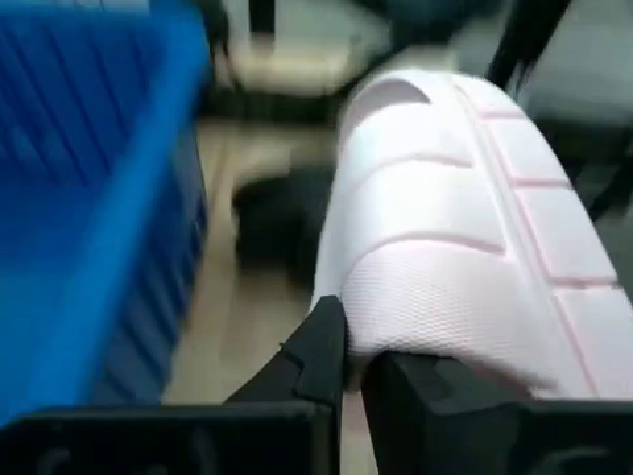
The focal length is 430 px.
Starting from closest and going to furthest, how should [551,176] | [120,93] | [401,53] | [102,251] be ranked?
[551,176], [102,251], [120,93], [401,53]

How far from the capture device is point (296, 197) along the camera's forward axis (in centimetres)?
36.3

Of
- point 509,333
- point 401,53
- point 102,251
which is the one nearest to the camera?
point 509,333

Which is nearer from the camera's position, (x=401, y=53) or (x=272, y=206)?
(x=272, y=206)

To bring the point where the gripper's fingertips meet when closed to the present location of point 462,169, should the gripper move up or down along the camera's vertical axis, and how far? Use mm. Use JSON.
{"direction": "up", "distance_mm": 38}

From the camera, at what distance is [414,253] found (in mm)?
92

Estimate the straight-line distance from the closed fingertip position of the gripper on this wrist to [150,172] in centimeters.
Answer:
16.3

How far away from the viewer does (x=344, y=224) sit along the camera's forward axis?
0.375 feet

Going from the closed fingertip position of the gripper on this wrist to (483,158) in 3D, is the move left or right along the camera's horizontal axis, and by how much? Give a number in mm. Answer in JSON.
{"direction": "right", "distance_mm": 36}

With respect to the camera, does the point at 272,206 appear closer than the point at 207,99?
Yes

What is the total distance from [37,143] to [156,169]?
25.4cm

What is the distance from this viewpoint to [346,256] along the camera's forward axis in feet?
0.347

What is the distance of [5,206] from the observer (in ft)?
1.403

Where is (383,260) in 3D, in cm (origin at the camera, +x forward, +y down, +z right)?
(9.4, 0.5, 1.4)

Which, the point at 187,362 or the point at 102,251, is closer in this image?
the point at 102,251

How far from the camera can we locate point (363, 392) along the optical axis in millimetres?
90

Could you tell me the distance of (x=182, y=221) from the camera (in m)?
0.330

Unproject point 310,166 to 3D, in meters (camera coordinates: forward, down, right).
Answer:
(0.386, -0.064, -0.006)

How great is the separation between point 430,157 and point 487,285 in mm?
40

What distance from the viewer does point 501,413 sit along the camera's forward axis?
0.039 metres

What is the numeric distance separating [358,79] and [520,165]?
1.278 ft

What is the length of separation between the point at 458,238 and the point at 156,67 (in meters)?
0.315

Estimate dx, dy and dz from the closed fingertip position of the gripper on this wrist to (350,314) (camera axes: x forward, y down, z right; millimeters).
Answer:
(-17, -3, -1)

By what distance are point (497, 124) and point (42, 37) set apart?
346 millimetres

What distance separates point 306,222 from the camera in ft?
1.166

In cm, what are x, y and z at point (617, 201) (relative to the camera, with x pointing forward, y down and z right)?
(55.3, -4.7, 38.8)

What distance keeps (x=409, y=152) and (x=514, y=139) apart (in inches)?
1.25
